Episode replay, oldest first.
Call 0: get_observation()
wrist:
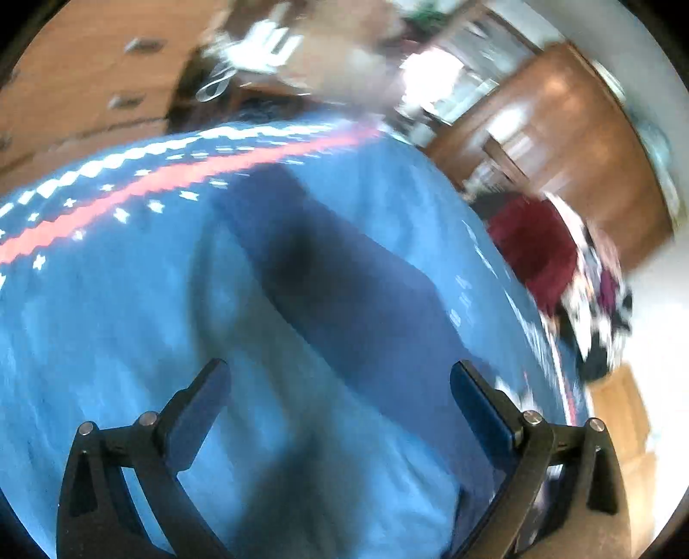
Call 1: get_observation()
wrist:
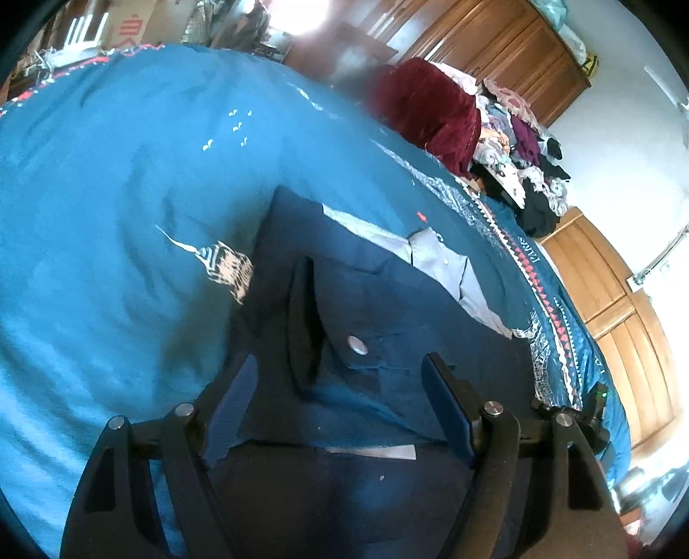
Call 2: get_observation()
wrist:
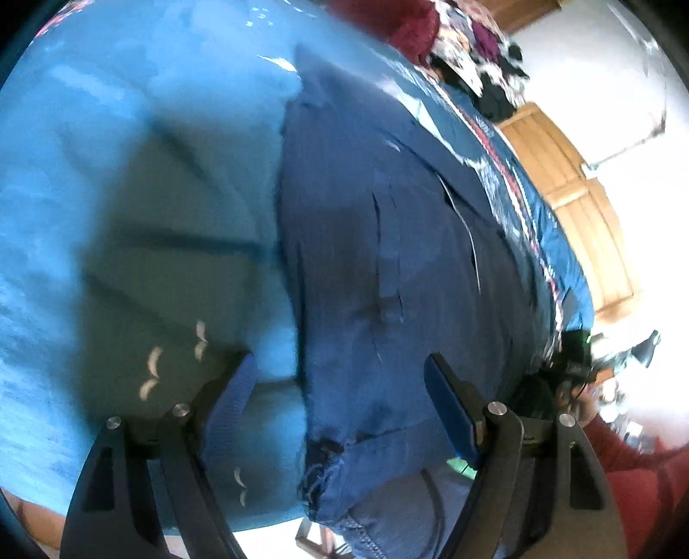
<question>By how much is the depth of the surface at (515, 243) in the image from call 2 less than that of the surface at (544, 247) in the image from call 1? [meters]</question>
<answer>0.690</answer>
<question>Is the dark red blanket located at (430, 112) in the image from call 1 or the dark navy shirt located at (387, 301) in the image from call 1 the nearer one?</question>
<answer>dark navy shirt</answer>
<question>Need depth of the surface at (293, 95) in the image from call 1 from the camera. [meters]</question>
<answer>0.423</answer>
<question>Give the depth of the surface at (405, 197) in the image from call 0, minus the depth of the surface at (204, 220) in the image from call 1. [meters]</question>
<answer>0.257</answer>
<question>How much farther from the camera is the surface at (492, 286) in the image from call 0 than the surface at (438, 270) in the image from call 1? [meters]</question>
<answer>0.278</answer>
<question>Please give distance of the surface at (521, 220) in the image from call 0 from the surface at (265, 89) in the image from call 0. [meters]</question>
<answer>1.455</answer>
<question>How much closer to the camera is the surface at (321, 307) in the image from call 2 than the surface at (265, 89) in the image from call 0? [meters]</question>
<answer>0.635</answer>
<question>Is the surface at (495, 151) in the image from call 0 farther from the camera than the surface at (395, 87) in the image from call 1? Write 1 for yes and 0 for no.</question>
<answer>1</answer>
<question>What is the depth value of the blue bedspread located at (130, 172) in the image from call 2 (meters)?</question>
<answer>0.108</answer>
